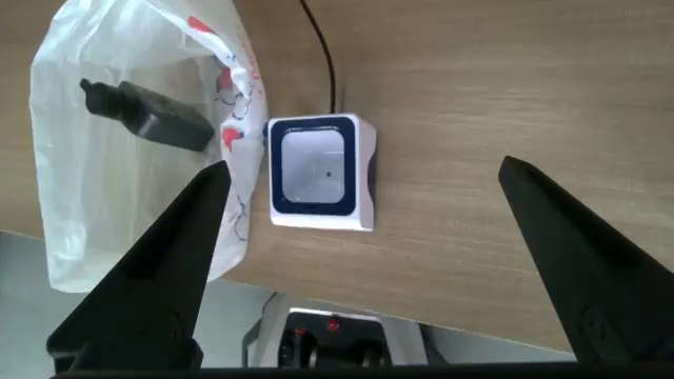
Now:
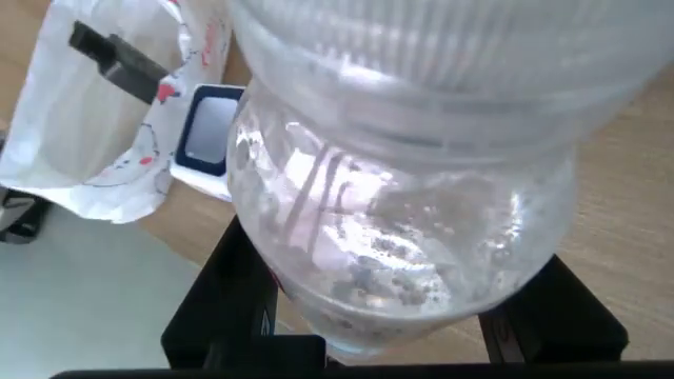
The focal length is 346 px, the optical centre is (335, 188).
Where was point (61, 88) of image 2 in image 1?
[81, 162]
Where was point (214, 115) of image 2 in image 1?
[302, 150]
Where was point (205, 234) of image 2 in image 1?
[321, 268]
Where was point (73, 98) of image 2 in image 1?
[95, 168]
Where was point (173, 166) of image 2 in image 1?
[275, 215]
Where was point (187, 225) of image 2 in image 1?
[293, 264]
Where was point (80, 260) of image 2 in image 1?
[65, 308]
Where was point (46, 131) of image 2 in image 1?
[85, 215]
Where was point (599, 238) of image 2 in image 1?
out of view
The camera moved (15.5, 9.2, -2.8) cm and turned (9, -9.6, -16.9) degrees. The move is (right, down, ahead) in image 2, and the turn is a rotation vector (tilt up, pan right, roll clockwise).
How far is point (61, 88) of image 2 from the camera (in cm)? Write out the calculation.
Same point in image 1: (81, 162)
Lens distortion: small
Without the rotation = (81, 162) rotated by (-9, 9.6, 16.9) degrees = (172, 159)
Parallax in x = 172 − 61 = 111 px
Pixels from centre = 172 − 335 = -163 px
Depth = (focal length × move right − pixels from centre × move ahead) / parallax = (346 × 15.5 − (-163) × (-2.8)) / 111 = (5363 − 456.4) / 111 = 4906.6 / 111 = 44.2 cm
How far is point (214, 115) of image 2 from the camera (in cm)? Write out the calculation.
Same point in image 1: (302, 150)
Lens distortion: small
Without the rotation = (302, 150) rotated by (-9, 9.6, 16.9) degrees = (364, 204)
Parallax in x = 364 − 214 = 150 px
Pixels from centre = 364 − 335 = 29 px
Depth = (focal length × move right − pixels from centre × move ahead) / parallax = (346 × 15.5 − 29 × (-2.8)) / 150 = (5363 − (-81.2)) / 150 = 5444.2 / 150 = 36.3 cm
